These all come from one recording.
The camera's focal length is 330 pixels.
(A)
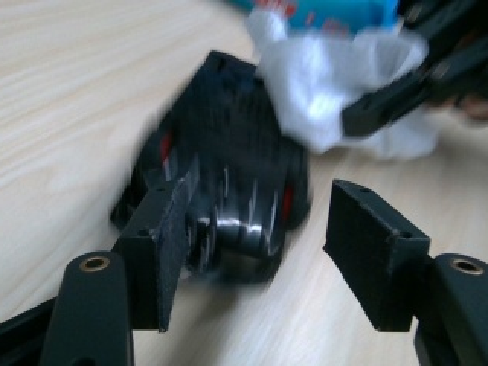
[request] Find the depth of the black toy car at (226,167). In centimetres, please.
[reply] 11.8 centimetres
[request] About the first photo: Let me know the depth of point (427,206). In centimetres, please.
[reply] 22.5 centimetres
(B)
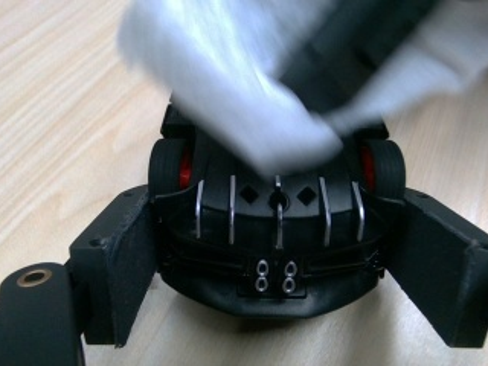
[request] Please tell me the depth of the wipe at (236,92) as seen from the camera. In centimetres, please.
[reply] 6.6 centimetres
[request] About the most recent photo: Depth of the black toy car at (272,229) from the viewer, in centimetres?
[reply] 7.3 centimetres
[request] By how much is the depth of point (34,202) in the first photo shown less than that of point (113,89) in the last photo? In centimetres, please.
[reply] 4.1 centimetres
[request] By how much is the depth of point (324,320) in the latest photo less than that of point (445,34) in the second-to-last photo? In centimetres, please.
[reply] 6.8 centimetres
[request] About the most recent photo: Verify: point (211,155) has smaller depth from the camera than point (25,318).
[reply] no
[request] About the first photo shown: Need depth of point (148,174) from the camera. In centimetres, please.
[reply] 10.5 centimetres
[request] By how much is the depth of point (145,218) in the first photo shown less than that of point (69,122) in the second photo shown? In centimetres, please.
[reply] 8.7 centimetres
